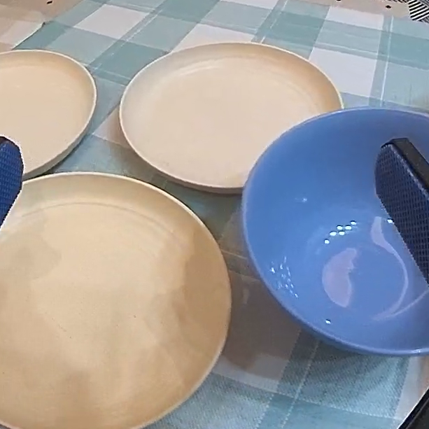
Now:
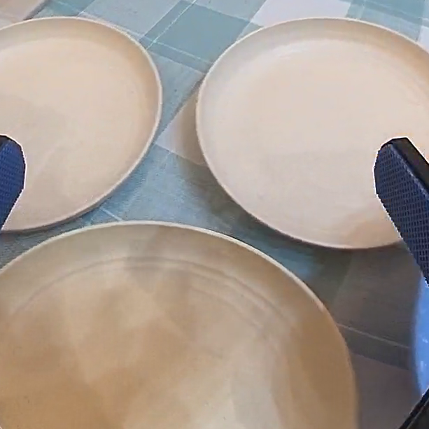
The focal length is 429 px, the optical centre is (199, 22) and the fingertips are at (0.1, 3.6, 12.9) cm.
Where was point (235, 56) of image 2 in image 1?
[152, 72]
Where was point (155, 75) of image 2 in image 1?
[93, 86]
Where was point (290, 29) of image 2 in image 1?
[197, 52]
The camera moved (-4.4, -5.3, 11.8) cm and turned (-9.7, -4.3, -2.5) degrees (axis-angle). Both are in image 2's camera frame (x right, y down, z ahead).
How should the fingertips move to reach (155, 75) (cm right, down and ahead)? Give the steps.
Same point in image 1: (93, 86)
Lens distortion: small
With the camera's turn undone = (93, 86) rotated by (9.7, 4.3, 2.5) degrees = (126, 9)
Parallax in y = 9 - 75 = -66 px
Pixels from centre = 9 - 22 = -13 px
Depth = (focal length · move down - pixels from centre · move ahead) / parallax = (429 · (-5.3) - (-13) · 11.8) / (-66) = (-2273.7 - (-153.4)) / (-66) = -2120.3 / (-66) = 32.1 cm
Right of the camera = (x - centre x) · depth / focal length = (155 - 199) · 32.1 / 429 = -3.3 cm
Down from the camera = (y - centre y) · depth / focal length = (75 - 22) · 32.1 / 429 = 4.0 cm
Offset = (right, down, depth) - fingertips = (-3.3, 4.0, 32.1) - (0.1, 3.6, 12.9) = (-3.4, 0.4, 19.2) cm
Would closing now pinch that exact spot? no
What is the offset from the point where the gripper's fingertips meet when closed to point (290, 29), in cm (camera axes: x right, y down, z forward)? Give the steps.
Same point in image 1: (197, 52)
Lens distortion: small
With the camera's turn undone = (197, 52) rotated by (9.7, 4.3, 2.5) degrees = (230, -20)
Parallax in x = 230 - 290 = -60 px
Pixels from centre = 230 - 199 = 31 px
Depth = (focal length · move right - pixels from centre · move ahead) / parallax = (429 · (-4.4) - 31 · 11.8) / (-60) = (-1887.6 - 365.8) / (-60) = -2253.4 / (-60) = 37.6 cm
Right of the camera = (x - centre x) · depth / focal length = (290 - 199) · 37.6 / 429 = 8.0 cm
Down from the camera = (y - centre y) · depth / focal length = (29 - 22) · 37.6 / 429 = 0.6 cm
Offset = (right, down, depth) - fingertips = (8.0, 0.6, 37.6) - (0.1, 3.6, 12.9) = (7.9, -3.0, 24.7) cm
Would closing now pinch that exact spot? no
